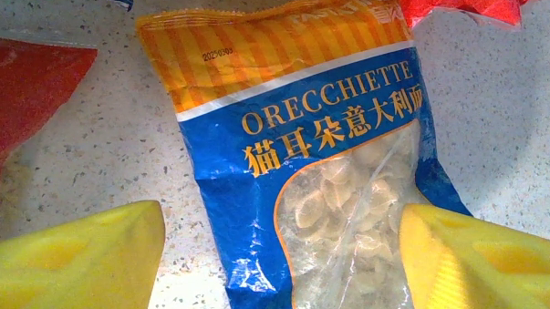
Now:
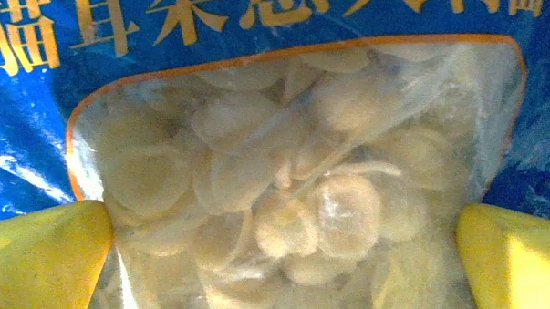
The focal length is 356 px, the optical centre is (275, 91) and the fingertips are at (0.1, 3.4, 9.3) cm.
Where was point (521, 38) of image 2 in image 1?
[418, 117]
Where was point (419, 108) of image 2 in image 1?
[394, 150]
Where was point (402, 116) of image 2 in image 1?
[390, 154]
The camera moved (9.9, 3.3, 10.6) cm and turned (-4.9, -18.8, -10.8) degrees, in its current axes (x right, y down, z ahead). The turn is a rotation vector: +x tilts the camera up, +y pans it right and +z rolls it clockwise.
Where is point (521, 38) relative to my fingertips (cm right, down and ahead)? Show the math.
Match in image 1: (418, 117)
Lens distortion: small
With the camera's turn undone = (418, 117) rotated by (4.9, 18.8, 10.8) degrees = (572, 133)
Shift in y = 133 − 38 = 95 px
Pixels from centre = 133 − 91 = 42 px
Depth = (focal length × move down − pixels from centre × move ahead) ÷ shift = (356 × 3.3 − 42 × 10.6) ÷ 95 = (1174.8 − 445.2) ÷ 95 = 729.6 ÷ 95 = 7.7 cm
Right of the camera = (x − centre x) × depth ÷ focal length = (521 − 275) × 7.7 ÷ 356 = 5.3 cm
Down from the camera = (y − centre y) × depth ÷ focal length = (38 − 91) × 7.7 ÷ 356 = -1.1 cm
Offset = (right, down, depth) − fingertips = (5.3, -1.1, 7.7) − (0.1, 3.4, 9.3) = (5.2, -4.5, -1.6) cm
If I closed now, would that point be between the fingertips? no
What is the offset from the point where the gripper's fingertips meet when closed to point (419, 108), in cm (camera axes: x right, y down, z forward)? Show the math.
Match in image 1: (394, 150)
Lens distortion: small
With the camera's turn undone = (394, 150) rotated by (4.9, 18.8, 10.8) degrees = (528, 164)
Shift in x = 528 − 419 = 109 px
Pixels from centre = 528 − 275 = 253 px
Depth = (focal length × move right − pixels from centre × move ahead) ÷ shift = (356 × 9.9 − 253 × 10.6) ÷ 109 = (3524.4 − 2681.8) ÷ 109 = 842.6 ÷ 109 = 7.7 cm
Right of the camera = (x − centre x) × depth ÷ focal length = (419 − 275) × 7.7 ÷ 356 = 3.1 cm
Down from the camera = (y − centre y) × depth ÷ focal length = (108 − 91) × 7.7 ÷ 356 = 0.4 cm
Offset = (right, down, depth) − fingertips = (3.1, 0.4, 7.7) − (0.1, 3.4, 9.3) = (3.0, -3.0, -1.6) cm
If I closed now, would that point be between the fingertips? no
